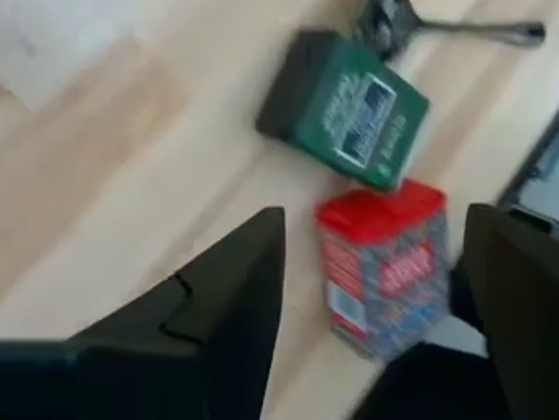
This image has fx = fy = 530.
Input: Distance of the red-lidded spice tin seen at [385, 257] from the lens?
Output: 10.9 inches
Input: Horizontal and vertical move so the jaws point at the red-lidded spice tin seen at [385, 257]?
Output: Right by 0.7 inches, down by 3.9 inches
